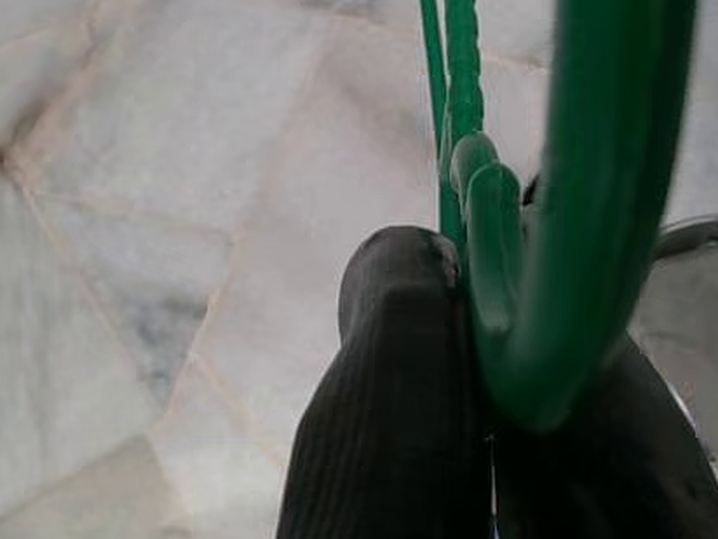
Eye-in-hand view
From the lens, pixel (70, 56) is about sixty-six centimetres away.
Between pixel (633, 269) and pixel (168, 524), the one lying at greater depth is pixel (168, 524).
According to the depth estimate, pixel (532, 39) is fifty-eight centimetres from the camera.
